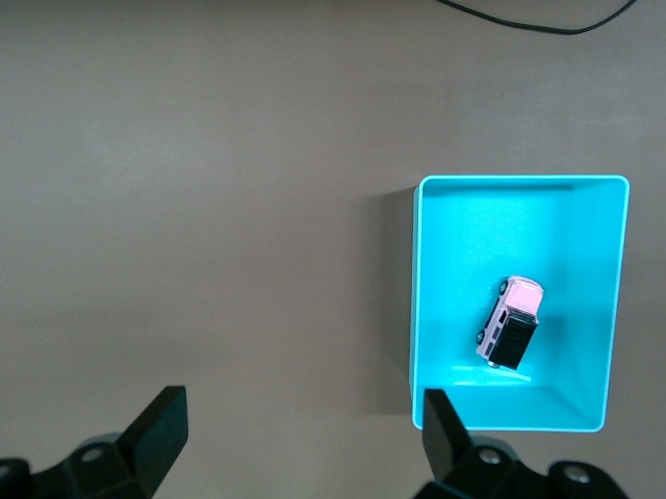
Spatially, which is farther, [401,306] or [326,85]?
[401,306]

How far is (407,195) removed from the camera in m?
0.561

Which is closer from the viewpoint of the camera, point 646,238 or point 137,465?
point 137,465

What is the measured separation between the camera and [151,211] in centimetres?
57.7

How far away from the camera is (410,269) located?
1.895 ft

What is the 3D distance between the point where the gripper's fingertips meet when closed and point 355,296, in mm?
425

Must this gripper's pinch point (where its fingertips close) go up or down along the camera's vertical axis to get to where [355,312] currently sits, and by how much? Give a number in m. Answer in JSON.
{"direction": "down", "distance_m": 0.030}

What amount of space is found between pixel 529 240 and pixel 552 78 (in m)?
0.218

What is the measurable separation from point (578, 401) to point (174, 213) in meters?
0.610

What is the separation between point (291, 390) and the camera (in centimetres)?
61.5

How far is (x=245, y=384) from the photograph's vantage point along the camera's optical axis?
0.616 m

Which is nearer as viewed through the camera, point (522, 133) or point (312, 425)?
point (522, 133)

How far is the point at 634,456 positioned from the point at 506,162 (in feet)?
1.623

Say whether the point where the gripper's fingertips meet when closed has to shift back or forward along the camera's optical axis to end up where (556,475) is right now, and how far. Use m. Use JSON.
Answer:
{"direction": "back", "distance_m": 0.067}

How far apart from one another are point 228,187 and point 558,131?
0.458m

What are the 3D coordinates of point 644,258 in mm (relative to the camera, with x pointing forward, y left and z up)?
(562, -436, -10)

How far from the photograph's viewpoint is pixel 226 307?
1.957ft

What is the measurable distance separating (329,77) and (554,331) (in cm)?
47.7

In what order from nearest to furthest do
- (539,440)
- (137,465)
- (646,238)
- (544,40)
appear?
(137,465)
(544,40)
(646,238)
(539,440)

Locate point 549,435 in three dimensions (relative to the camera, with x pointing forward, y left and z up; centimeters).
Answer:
(61.0, -32.8, -28.2)

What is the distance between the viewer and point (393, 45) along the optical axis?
0.530 m

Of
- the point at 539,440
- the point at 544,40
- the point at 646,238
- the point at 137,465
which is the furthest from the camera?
the point at 539,440

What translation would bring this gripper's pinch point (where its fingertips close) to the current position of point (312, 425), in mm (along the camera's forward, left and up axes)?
(459, 25, -212)

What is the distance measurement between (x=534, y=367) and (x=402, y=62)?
0.471m

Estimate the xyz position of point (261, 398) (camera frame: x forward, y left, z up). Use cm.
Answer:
(61.9, 11.4, -22.8)

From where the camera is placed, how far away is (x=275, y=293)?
0.590 metres

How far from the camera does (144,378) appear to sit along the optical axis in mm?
620
